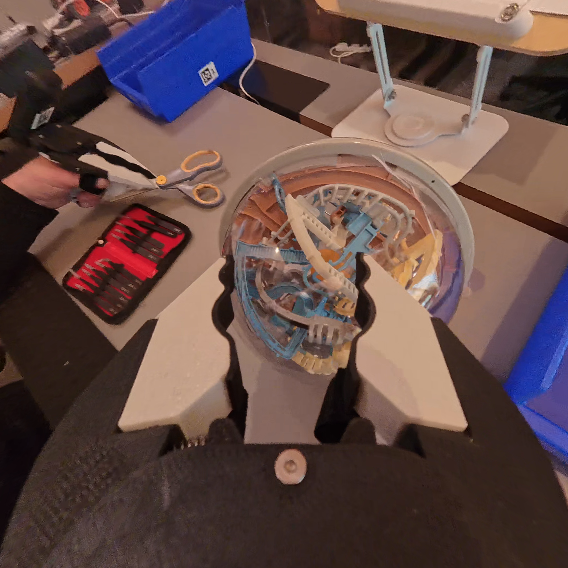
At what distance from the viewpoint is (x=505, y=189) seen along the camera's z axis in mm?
339

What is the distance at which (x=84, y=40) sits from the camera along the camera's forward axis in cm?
64.2

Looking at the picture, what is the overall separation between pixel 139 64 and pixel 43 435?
2.562 ft

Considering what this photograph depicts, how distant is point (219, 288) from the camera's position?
10.5 centimetres

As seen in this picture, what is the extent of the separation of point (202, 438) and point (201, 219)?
1.403ft

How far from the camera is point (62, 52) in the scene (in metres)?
0.658

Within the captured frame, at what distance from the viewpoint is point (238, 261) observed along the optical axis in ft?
0.591

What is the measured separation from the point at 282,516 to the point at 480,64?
422 mm

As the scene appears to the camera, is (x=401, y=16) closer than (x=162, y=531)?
No

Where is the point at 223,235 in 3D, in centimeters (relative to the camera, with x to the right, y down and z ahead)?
(-4.4, -3.6, 19.7)

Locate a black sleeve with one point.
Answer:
[6,218]

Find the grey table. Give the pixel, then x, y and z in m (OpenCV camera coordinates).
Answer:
[268,125], at (-0.028, -0.307, 0.516)

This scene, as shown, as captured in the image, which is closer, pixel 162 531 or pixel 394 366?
pixel 162 531

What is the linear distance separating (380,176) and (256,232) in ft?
0.282

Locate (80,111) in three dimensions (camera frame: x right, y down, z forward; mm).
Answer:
(-540, -462, 734)

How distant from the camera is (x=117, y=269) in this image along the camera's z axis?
1.435 ft

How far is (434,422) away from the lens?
0.060 m

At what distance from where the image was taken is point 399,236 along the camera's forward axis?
160 millimetres

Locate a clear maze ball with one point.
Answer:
(348,239)

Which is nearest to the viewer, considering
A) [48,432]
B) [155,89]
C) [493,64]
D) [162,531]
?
[162,531]
